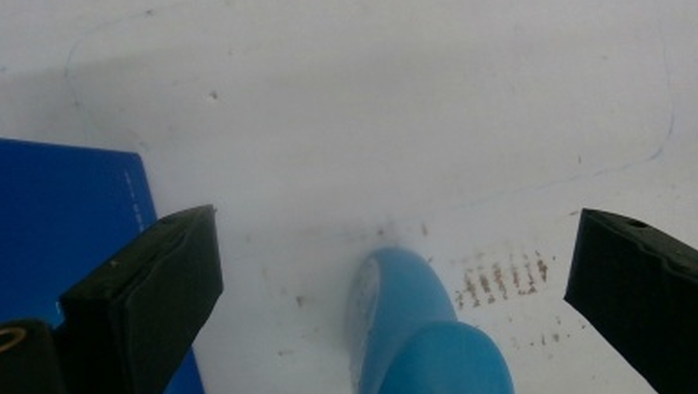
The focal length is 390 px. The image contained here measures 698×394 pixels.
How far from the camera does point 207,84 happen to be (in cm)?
27.0

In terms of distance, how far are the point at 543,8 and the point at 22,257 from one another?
0.331m

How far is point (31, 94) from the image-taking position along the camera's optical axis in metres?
0.266

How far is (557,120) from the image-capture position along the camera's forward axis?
0.922ft

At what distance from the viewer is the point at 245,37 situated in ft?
0.879

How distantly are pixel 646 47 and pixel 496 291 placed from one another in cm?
20.8

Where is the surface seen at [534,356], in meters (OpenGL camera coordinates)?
(0.141, -0.122, -0.296)

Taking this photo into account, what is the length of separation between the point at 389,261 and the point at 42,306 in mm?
178

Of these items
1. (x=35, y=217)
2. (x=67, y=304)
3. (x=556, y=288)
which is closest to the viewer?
(x=67, y=304)

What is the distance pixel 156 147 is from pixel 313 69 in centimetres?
12.1

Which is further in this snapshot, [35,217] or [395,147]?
[395,147]

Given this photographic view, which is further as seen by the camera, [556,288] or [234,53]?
[556,288]

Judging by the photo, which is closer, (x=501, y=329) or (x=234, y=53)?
(x=234, y=53)

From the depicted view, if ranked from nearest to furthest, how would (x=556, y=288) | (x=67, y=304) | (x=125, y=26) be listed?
(x=67, y=304)
(x=125, y=26)
(x=556, y=288)

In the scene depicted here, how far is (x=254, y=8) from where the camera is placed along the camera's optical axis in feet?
0.874

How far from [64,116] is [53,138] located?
17 mm

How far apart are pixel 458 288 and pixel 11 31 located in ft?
1.163

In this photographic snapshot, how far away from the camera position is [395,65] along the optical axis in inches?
10.76

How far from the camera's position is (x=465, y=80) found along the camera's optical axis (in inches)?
10.87

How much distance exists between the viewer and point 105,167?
226mm

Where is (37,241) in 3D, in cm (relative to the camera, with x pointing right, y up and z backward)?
(-13.0, -1.8, -16.4)

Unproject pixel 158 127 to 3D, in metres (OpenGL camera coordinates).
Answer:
(-0.131, 0.048, -0.271)

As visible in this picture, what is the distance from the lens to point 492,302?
0.955 feet
